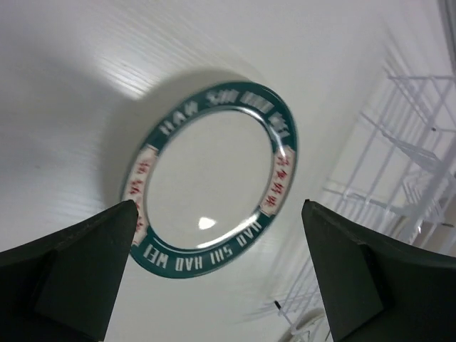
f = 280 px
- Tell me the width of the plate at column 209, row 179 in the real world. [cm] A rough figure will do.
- It's about 17 cm across.
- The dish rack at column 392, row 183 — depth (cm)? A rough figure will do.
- Estimated at 52 cm.
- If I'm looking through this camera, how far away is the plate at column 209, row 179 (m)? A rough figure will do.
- Roughly 0.24 m from the viewpoint.
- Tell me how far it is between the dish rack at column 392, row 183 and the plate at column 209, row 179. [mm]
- Somewhere around 424 mm.
